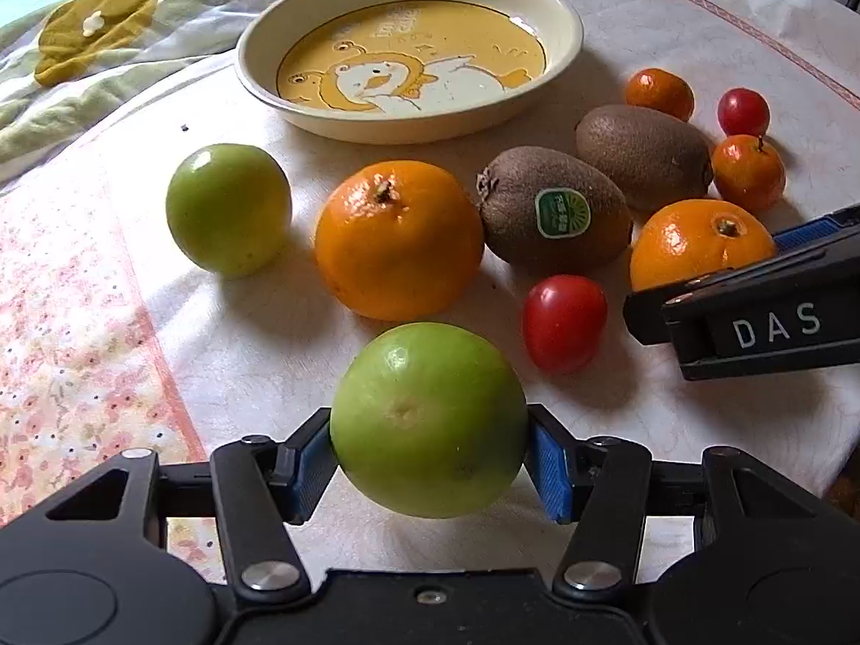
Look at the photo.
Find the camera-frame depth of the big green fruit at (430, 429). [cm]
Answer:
11.6 cm
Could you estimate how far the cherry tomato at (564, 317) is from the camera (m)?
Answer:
0.184 m
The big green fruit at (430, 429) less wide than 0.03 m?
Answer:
no
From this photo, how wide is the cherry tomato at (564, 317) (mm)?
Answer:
29 mm
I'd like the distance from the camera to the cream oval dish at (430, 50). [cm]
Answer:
31.3 cm
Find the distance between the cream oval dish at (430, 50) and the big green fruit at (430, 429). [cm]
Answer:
26.7 cm
